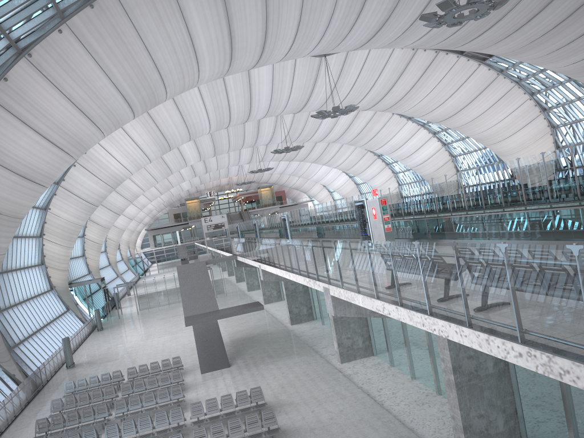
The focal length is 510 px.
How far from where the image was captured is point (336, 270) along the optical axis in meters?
11.1

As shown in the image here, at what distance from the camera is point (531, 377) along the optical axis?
39.8ft

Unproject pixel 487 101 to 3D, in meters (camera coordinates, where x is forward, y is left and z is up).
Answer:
(49.21, -19.00, 11.40)

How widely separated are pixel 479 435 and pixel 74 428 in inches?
563

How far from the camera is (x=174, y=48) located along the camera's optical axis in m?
24.9

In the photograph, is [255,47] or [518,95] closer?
[255,47]

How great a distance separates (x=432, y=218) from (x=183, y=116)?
30.6 m

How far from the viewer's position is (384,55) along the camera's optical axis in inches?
1709

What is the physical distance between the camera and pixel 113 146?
132 ft

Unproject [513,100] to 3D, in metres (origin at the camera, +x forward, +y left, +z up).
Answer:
(48.81, -21.38, 11.42)

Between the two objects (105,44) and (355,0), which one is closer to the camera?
(105,44)

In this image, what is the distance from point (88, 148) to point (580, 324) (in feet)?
93.2

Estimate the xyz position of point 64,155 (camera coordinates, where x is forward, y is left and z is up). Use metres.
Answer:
(26.35, 11.87, 3.31)

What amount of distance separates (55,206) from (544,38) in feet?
124

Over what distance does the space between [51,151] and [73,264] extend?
31388 mm

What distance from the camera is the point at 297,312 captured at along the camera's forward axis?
32.1m

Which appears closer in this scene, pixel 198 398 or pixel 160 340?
pixel 198 398

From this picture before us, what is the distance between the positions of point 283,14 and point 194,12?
4942 mm

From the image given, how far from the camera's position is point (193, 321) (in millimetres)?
22520

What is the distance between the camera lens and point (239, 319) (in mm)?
36844

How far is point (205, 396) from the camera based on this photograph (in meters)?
21.0

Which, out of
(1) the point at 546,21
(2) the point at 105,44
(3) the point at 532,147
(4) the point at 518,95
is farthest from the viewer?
(3) the point at 532,147

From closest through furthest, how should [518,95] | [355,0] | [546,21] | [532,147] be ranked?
[355,0], [546,21], [518,95], [532,147]
